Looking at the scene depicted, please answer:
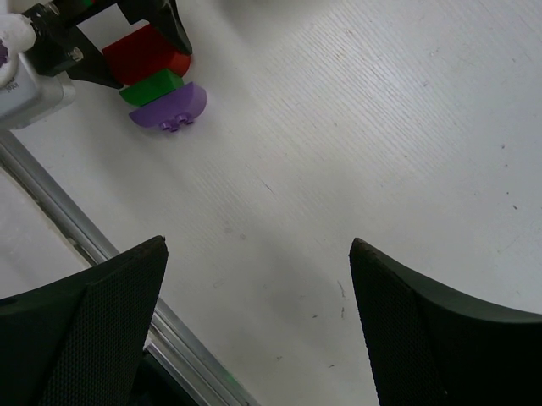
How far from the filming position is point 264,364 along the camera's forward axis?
12.84 inches

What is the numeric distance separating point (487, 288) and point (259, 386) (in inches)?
9.15

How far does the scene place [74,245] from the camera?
0.34 m

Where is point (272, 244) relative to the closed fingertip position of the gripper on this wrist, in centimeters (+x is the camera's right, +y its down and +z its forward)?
(0.7, 1.8, 16.1)

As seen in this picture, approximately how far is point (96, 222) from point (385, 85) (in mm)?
304

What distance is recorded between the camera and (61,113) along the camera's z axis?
0.33m

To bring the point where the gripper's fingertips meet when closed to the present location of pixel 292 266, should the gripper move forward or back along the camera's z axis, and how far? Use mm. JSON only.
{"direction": "forward", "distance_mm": 161}

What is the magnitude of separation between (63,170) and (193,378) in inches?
9.84

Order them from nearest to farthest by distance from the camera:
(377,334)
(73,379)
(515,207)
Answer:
(73,379)
(377,334)
(515,207)

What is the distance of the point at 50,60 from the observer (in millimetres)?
139

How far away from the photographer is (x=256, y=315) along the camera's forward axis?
0.32 m

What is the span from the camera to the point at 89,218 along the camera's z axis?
1.096 ft

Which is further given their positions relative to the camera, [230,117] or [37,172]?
[37,172]

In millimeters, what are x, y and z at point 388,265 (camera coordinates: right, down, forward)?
(39, 19, 110)

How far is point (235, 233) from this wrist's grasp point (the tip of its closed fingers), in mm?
167

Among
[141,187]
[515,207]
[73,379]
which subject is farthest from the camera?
[141,187]

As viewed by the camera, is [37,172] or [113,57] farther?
[37,172]

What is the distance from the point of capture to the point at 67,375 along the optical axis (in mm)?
78

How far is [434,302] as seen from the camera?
0.08 meters

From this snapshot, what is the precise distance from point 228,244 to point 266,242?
3.7 centimetres

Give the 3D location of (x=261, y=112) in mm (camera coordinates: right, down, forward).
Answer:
(-9, -86, 297)

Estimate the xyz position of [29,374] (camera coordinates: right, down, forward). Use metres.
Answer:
(-0.049, 0.034, 0.067)

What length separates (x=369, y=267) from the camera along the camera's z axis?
0.12 metres

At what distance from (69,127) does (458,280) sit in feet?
1.29

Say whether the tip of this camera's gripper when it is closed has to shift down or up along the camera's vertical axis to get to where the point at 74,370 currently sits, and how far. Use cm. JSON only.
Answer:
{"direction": "down", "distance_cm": 2.4}

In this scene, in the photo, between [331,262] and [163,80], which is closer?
[163,80]

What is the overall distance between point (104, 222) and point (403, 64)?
1.032 feet
